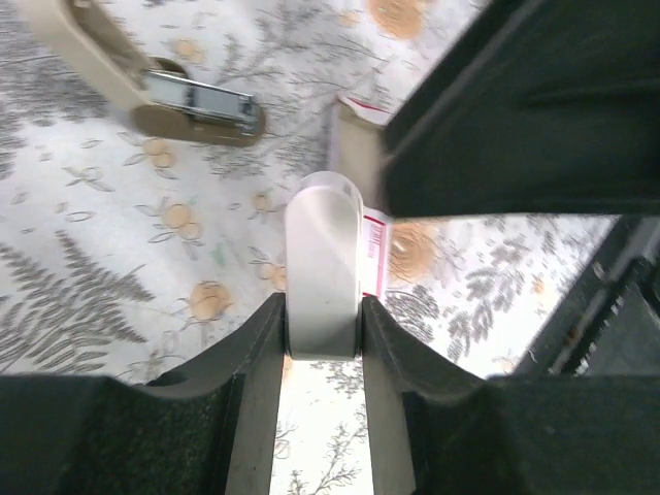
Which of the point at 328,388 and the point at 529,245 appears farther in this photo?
the point at 529,245

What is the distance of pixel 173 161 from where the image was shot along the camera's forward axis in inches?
7.86

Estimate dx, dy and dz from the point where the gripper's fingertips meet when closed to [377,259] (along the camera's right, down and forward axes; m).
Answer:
(0.028, -0.015, 0.065)

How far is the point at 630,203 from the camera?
0.273 feet

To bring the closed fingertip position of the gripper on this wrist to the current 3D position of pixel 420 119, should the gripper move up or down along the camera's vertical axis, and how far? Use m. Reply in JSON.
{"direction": "up", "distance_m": 0.073}

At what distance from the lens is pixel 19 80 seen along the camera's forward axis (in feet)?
0.591

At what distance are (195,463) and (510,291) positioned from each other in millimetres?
253

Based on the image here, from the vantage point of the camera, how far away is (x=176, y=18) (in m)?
0.216

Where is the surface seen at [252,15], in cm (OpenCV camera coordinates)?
(-4.7, -14.0, 23.5)

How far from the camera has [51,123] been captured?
18.2 cm

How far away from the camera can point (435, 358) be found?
8.9 centimetres

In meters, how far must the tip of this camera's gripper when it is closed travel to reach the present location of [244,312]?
0.063

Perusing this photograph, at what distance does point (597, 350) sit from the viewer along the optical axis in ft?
0.936

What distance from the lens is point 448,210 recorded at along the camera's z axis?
3.62 inches

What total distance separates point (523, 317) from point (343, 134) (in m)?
0.168

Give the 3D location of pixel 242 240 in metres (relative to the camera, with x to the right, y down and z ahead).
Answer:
(-0.046, -0.006, 0.204)

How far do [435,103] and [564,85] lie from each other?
3.37 inches

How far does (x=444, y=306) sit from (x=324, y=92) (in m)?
0.150

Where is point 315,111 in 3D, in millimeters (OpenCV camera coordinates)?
(-10, -84, 238)

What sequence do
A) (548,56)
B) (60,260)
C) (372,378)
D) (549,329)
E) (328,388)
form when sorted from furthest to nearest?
(549,329), (328,388), (60,260), (372,378), (548,56)

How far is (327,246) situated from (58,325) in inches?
5.04

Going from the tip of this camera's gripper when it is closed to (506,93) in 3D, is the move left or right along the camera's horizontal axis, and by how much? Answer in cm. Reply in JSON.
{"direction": "right", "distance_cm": 3.9}

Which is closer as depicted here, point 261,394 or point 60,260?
point 261,394

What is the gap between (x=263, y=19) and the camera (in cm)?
23.8

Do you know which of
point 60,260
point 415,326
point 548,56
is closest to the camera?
point 548,56

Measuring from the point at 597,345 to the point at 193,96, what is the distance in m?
0.310
